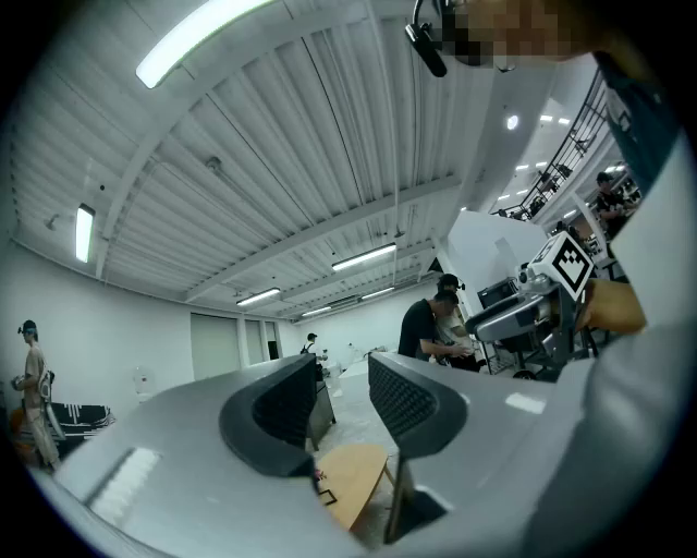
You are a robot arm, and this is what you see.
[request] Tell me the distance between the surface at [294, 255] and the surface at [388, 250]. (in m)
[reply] 1.67
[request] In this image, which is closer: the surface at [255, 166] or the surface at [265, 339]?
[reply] surface at [255, 166]
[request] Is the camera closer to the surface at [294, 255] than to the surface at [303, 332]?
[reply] yes
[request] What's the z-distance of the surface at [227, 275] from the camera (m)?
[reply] 2.50
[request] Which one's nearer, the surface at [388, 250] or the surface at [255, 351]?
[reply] surface at [388, 250]
